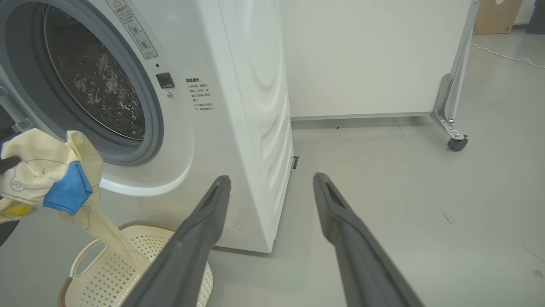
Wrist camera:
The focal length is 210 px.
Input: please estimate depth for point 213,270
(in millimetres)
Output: 545 mm
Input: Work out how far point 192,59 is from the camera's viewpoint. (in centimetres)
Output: 26.1 cm
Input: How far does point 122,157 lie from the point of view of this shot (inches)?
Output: 17.7 in
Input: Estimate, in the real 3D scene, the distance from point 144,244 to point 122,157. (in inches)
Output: 10.4 in
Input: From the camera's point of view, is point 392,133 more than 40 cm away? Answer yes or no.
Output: Yes
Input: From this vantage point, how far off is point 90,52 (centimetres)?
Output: 45.8 cm
